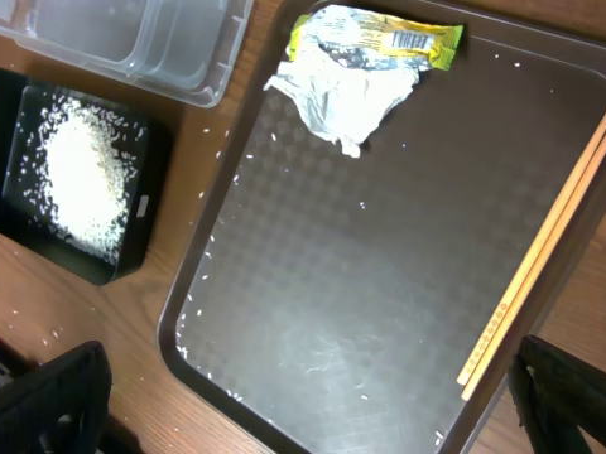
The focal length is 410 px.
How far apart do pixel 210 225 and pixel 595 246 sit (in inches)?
12.85

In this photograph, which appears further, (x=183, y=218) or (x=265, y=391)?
(x=183, y=218)

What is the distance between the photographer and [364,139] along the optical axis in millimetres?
341

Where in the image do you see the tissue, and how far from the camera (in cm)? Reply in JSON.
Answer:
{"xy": [345, 93], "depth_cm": 33.3}

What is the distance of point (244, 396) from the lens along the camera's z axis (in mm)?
403

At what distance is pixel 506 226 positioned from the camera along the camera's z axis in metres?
0.31

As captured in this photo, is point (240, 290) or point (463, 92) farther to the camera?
point (240, 290)

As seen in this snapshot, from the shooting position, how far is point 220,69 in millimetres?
402

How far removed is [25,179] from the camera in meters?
0.52

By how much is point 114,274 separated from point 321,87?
10.90 inches

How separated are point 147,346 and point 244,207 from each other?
0.20m

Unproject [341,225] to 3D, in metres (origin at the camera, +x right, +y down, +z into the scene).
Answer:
(0.034, -0.002, 0.361)

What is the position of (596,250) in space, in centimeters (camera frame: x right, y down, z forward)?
(21.0, 1.7, 29.1)

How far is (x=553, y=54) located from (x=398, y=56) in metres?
0.11

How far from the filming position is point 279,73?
1.148ft

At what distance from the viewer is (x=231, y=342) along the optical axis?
0.41 meters

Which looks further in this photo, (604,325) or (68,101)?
(68,101)

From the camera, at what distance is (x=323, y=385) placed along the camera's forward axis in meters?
0.37
